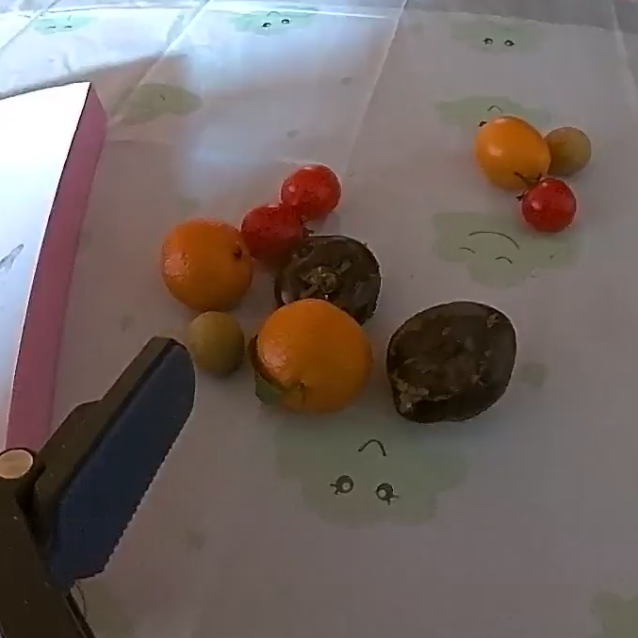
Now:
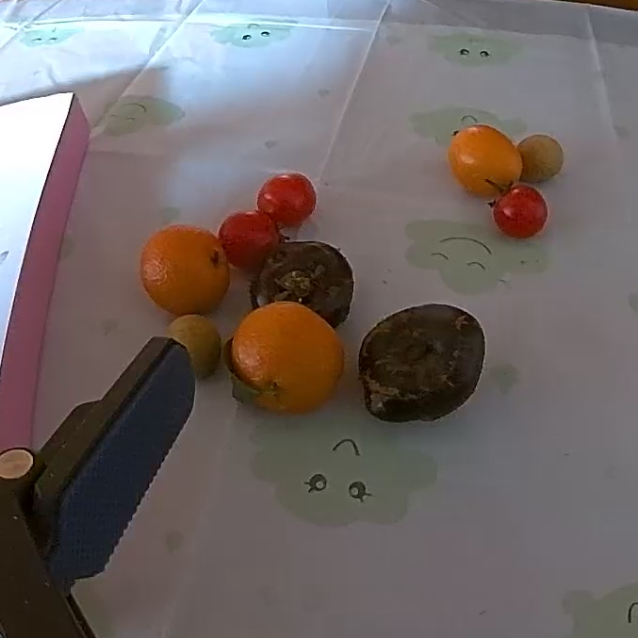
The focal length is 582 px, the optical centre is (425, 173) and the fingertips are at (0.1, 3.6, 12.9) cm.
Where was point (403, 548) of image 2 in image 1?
[431, 551]
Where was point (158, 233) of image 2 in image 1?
[178, 226]
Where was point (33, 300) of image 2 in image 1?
[50, 294]
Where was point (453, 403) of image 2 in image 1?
[484, 403]
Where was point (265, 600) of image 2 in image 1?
[288, 603]
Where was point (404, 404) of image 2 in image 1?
[434, 404]
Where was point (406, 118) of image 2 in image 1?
[431, 107]
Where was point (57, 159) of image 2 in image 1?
[73, 150]
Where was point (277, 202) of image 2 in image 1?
[301, 194]
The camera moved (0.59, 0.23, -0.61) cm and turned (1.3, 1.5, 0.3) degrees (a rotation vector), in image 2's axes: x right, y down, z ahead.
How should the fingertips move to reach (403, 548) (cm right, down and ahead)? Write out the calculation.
In image 1: (431, 551)
Lens distortion: significant, but it mostly cancels in the depth
With the camera's turn undone = (431, 551) rotated by (-1.3, -1.5, -0.3) degrees = (418, 570)
Disparity in y = 570 − 548 = 22 px
Pixels from centre = 570 − 173 = 397 px
Depth = (focal length × move down − pixels from centre × move ahead) ÷ disparity = (582 × 0.23 − 397 × (-0.61)) ÷ 22 = (133.86 − (-242.17)) ÷ 22 = 376.03 ÷ 22 = 17.1 cm
Right of the camera ≈ -0.7 cm
Down from the camera ≈ 13.0 cm
Offset = (right, down, depth) − fingertips = (-0.7, 13.0, 17.1) − (0.1, 3.6, 12.9) = (-0.8, 9.4, 4.2) cm
If I closed now, would that point be between the fingertips? no
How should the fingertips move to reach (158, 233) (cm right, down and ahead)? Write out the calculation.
In image 1: (178, 226)
Lens distortion: too large to triangulate
Depth by eye ≈ 22.8 cm
Right of the camera ≈ -11.3 cm
Down from the camera ≈ 2.5 cm
Offset = (right, down, depth) − fingertips = (-11.3, 2.5, 22.8) − (0.1, 3.6, 12.9) = (-11.4, -1.1, 9.9) cm
If I closed now, would that point be between the fingertips? no
